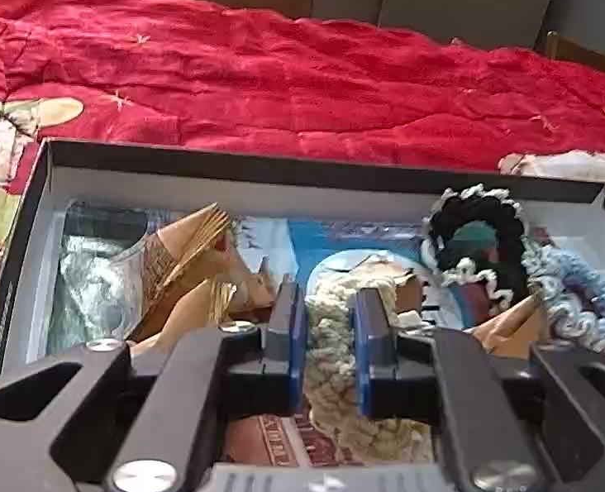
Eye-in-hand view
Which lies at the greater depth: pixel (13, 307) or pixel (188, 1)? pixel (188, 1)
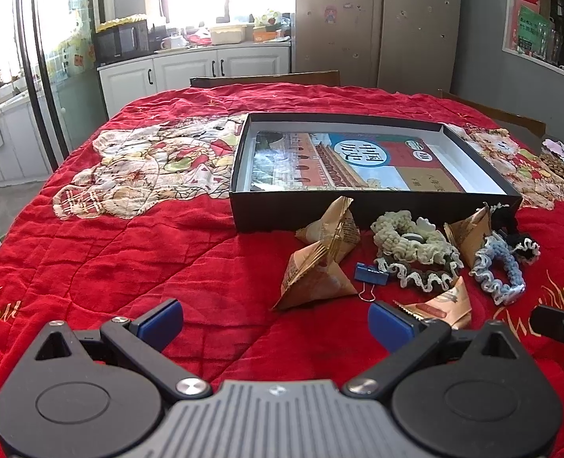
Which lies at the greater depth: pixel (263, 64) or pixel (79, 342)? pixel (263, 64)
